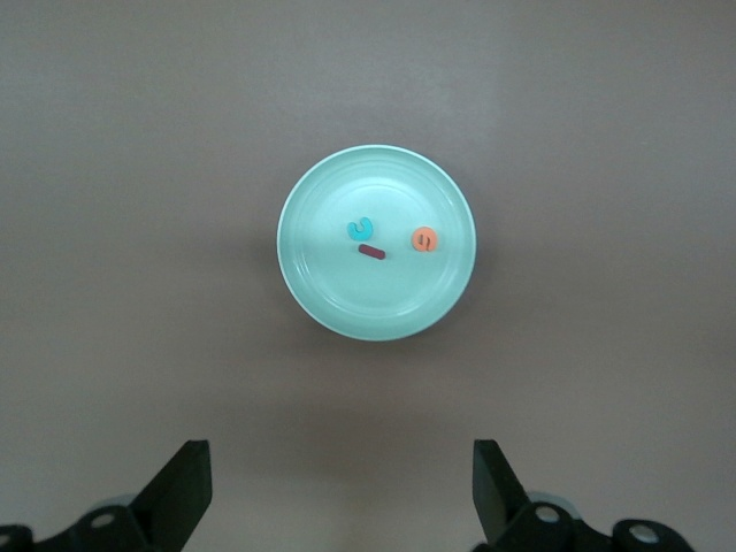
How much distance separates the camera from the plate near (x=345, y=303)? 47.8 centimetres.
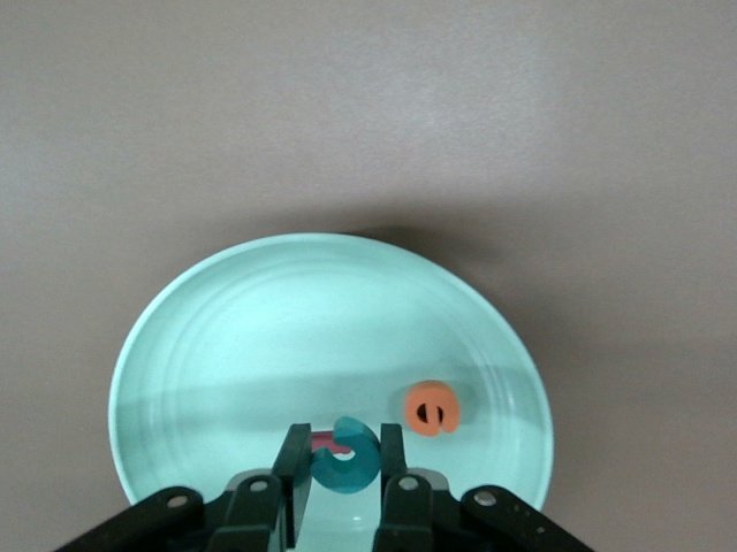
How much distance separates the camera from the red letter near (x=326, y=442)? 15.3 centimetres.
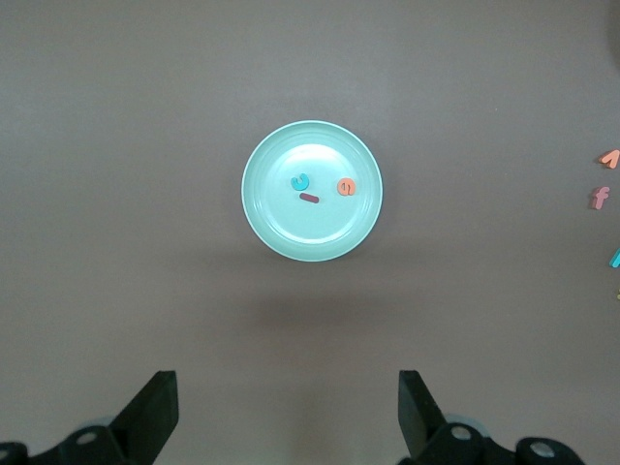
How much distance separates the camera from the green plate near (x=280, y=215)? 55.6 centimetres.
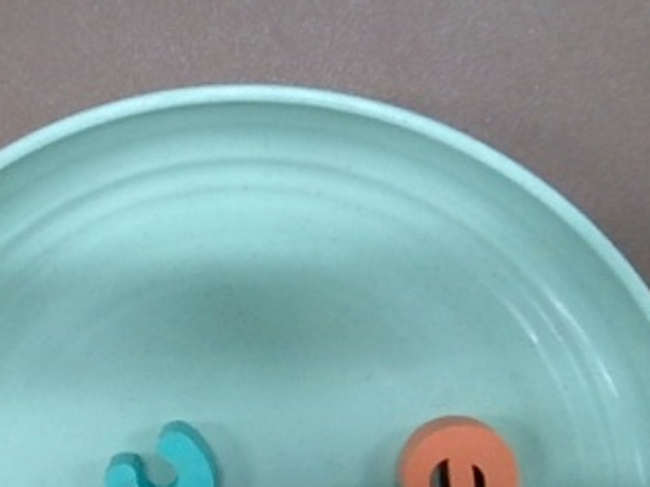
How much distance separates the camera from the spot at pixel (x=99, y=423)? 19.3 centimetres.
